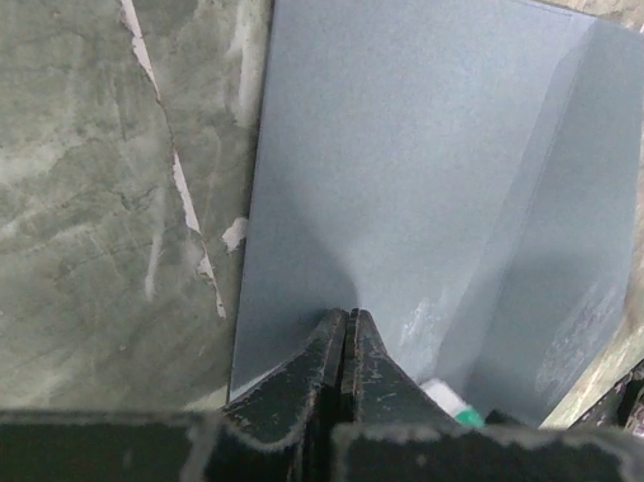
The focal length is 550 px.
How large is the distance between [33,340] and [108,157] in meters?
0.04

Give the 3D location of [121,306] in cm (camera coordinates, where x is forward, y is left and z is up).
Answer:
(11.2, 4.0, -1.3)

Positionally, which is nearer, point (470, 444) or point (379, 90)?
point (470, 444)

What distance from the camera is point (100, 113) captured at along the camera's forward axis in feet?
0.31

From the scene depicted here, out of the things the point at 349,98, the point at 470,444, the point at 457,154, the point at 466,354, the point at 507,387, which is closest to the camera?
the point at 470,444

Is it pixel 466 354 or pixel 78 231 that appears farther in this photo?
pixel 466 354

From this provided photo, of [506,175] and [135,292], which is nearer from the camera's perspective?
[135,292]

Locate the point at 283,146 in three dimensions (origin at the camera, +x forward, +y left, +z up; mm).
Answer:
(116, 8, 20)

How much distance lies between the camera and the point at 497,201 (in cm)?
17.0

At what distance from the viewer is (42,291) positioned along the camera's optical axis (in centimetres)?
10.2

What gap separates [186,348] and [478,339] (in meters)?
0.12

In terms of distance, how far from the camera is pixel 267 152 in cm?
11.5

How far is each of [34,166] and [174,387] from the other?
0.06m

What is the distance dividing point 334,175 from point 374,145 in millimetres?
12

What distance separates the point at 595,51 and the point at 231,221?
0.411 feet

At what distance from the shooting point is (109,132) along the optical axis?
9.6 centimetres

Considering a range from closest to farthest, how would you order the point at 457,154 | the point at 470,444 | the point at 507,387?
the point at 470,444 → the point at 457,154 → the point at 507,387

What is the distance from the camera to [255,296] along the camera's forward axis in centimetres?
13.1

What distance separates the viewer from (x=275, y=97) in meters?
0.11

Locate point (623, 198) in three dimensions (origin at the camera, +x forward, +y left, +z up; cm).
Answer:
(21.1, -12.1, 1.7)

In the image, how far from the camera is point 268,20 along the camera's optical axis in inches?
4.04

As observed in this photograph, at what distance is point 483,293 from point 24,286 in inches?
5.64

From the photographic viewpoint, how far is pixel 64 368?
0.366 ft
